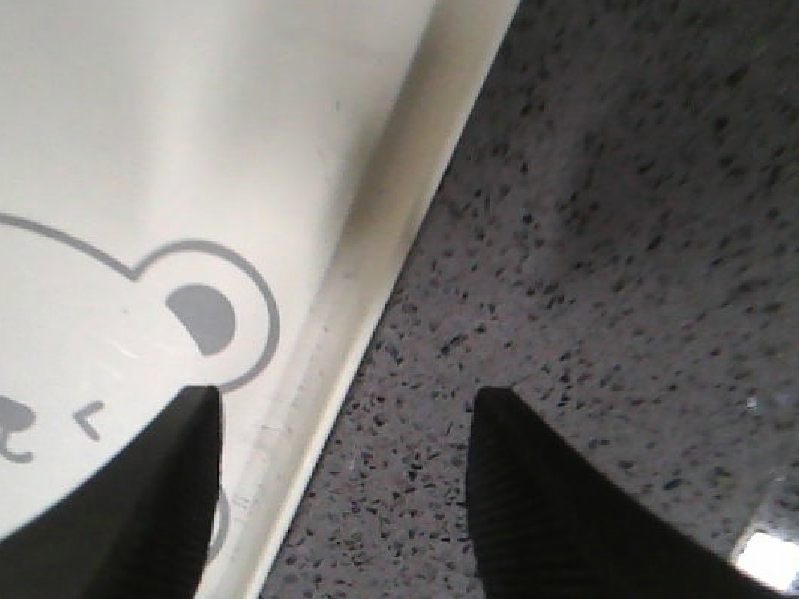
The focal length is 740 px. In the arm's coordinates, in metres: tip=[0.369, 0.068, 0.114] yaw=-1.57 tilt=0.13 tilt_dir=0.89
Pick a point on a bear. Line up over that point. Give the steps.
Bear: pixel (27, 351)
Going straight down, the gripper lands at: (360, 351)
Offset right in the picture ~ -0.073 m
Offset up in the picture ~ -0.005 m
Picture right, in the arm's axes = (cos(yaw), sin(yaw)) = (cos(-1.57), sin(-1.57)) = (0.001, -1.000)
Picture up, in the arm's axes = (-sin(yaw), cos(yaw)) = (1.000, 0.001)
Move = offset right * picture right + offset up * picture up = -0.073 * (0.001, -1.000) + (-0.005) * (1.000, 0.001) = (-0.005, 0.073) m
Goal = tip + move = (0.369, 0.068) + (-0.005, 0.073) = (0.364, 0.141) m
Length of the move = sqrt((-0.005)**2 + 0.073**2) = 0.073 m
Lined up before the move (within 0.02 m)? 0.073 >= 0.02, so no
